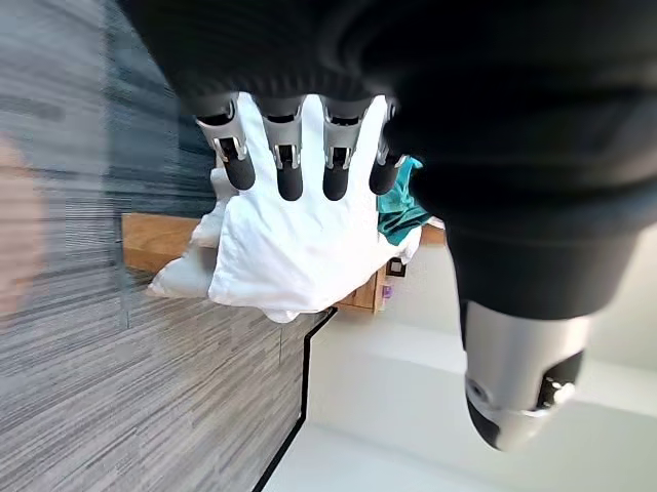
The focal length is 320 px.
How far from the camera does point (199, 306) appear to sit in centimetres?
101.8

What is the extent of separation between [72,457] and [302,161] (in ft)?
2.603

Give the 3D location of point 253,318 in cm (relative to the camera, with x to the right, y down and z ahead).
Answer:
(-34.5, 22.5, 134.3)

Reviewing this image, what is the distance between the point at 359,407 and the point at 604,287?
2.057m

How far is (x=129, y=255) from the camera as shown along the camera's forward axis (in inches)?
28.64

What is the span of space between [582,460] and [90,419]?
2100mm

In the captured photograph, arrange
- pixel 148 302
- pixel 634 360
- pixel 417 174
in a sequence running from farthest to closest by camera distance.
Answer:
pixel 634 360 > pixel 148 302 > pixel 417 174

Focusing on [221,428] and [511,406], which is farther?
[221,428]

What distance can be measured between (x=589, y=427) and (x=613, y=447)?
14.1cm

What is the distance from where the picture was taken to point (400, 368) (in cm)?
184.7

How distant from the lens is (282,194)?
0.181 meters

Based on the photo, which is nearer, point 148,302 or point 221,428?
point 148,302

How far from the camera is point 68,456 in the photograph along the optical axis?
26.30 inches

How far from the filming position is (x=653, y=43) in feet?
0.149

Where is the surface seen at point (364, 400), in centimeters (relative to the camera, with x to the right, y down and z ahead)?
(17.7, 81.4, 191.9)

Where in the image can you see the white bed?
(297, 257)

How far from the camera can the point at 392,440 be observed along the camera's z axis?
1.875 meters

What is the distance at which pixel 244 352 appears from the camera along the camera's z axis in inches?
51.62
